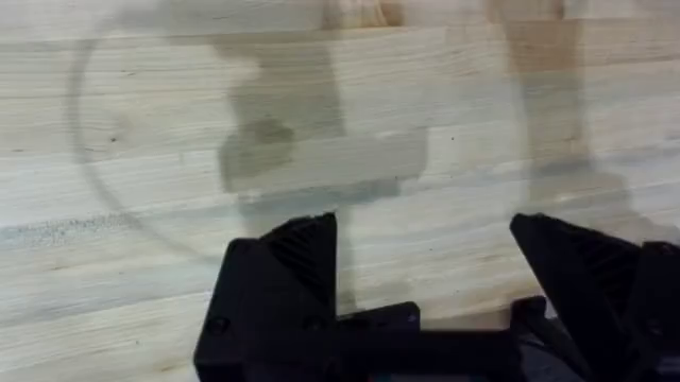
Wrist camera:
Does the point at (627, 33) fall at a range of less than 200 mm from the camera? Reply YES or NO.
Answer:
NO
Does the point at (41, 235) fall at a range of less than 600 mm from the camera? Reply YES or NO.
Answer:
YES
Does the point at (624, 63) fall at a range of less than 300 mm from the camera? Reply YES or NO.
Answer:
NO
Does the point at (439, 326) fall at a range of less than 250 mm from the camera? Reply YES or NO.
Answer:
NO
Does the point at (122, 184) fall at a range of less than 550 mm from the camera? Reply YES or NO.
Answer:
YES
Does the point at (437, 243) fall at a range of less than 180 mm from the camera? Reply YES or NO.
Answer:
NO
